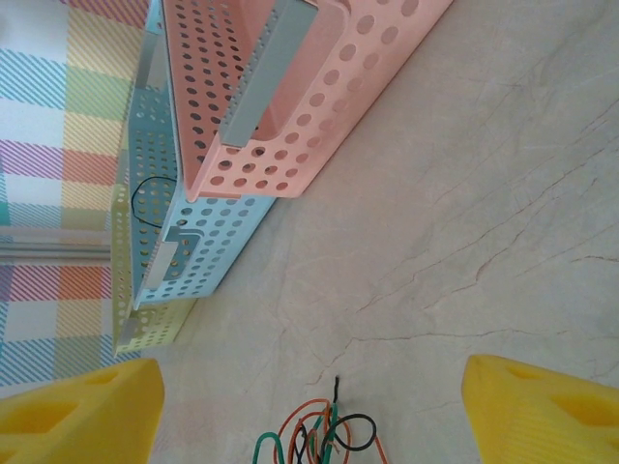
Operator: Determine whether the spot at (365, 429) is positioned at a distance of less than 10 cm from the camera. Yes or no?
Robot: No.
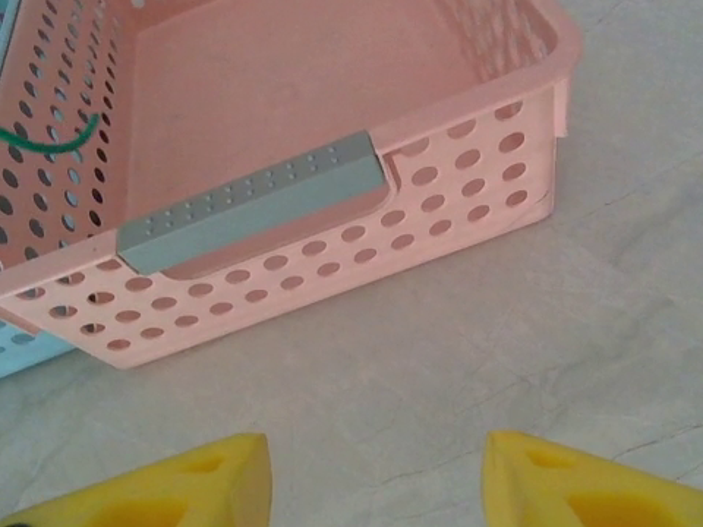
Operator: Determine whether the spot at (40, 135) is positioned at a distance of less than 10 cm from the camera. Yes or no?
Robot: No.
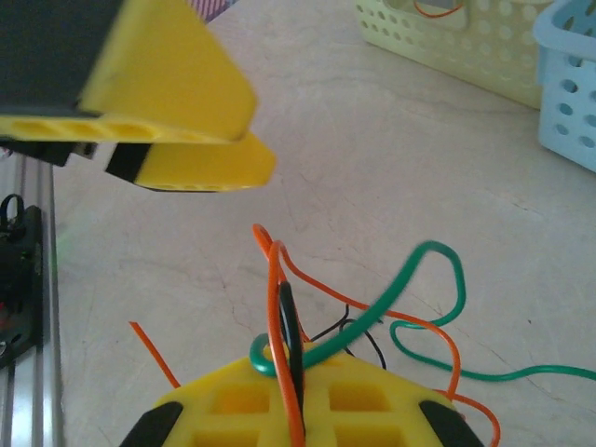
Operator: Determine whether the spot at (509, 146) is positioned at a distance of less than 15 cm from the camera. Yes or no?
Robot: No.
